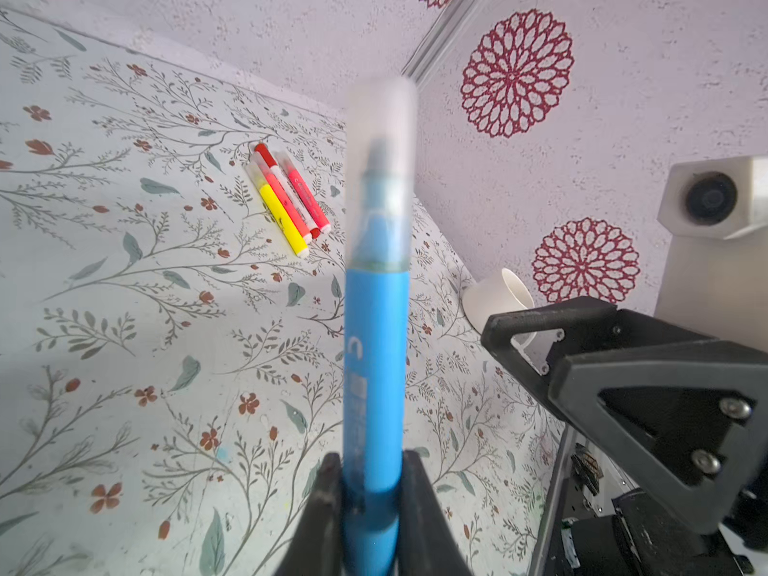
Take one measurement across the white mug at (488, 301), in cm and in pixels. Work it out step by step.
Real size ≈ 12.1 cm
Opposite edges: (464, 313), (524, 285)
Apparent size = √((524 - 464)² + (313 - 285)²) = 66 px
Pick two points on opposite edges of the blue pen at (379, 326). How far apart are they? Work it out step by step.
Real size ≈ 1.3 cm
Opposite edges: (345, 325), (407, 327)
Apparent size = √((407 - 345)² + (327 - 325)²) = 62 px
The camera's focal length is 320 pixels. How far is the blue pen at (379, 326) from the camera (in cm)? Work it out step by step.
Distance = focal length × real size / apparent size = 320 × 1.3 / 62 = 6.7 cm
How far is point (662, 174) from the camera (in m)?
0.533
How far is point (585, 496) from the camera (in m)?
0.476
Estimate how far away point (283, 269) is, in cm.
35.6
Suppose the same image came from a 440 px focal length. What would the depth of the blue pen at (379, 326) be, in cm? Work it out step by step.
Distance = focal length × real size / apparent size = 440 × 1.3 / 62 = 9.2 cm
